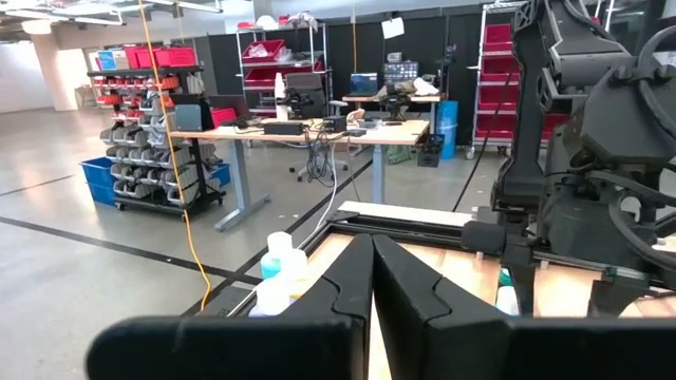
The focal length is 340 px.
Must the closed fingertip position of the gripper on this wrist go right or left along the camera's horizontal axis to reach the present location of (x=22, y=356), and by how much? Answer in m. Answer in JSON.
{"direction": "left", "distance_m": 1.484}

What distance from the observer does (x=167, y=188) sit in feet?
9.413

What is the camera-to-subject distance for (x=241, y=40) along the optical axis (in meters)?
5.128

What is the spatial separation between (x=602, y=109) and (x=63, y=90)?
6.927 metres

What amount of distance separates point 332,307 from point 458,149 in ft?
15.181

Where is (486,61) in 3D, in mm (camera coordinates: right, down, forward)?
(1709, -1544, 3991)

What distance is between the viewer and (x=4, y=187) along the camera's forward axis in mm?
3769

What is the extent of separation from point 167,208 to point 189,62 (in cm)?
122.0

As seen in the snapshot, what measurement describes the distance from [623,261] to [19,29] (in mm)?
7090

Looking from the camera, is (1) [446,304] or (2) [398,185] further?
(2) [398,185]

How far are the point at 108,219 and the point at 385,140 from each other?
8.474ft

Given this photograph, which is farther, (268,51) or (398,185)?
(268,51)

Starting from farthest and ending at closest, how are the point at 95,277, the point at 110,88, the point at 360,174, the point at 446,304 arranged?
the point at 360,174, the point at 110,88, the point at 95,277, the point at 446,304

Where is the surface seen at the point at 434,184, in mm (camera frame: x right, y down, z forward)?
(956, -92, 3486)

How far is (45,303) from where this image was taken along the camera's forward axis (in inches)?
76.06

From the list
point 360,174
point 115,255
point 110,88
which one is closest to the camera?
point 115,255

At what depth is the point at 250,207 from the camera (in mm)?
3062

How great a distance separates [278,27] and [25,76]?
382.9cm

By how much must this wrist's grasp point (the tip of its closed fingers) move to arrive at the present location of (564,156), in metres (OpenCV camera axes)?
(0.192, -0.052, 0.197)

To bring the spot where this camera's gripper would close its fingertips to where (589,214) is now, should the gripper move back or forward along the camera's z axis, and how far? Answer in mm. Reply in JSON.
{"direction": "forward", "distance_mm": 166}

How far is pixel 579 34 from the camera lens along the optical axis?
0.365 m

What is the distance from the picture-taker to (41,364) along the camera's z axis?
59.98 inches

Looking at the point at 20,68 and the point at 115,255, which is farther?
the point at 20,68

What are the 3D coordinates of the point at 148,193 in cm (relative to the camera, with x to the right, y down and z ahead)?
(-173.3, 0.5, 306.4)

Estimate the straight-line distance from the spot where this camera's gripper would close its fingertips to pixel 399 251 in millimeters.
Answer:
20

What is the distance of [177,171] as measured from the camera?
102.49 inches

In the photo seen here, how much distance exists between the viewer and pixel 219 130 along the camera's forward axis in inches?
97.71
